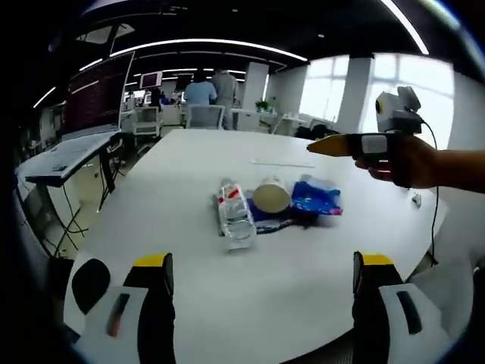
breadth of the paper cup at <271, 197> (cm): 7.4
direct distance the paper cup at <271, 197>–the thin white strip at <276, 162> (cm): 34.9
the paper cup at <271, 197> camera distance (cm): 32.3
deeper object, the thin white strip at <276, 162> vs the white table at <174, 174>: thin white strip
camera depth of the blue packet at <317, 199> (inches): 14.4
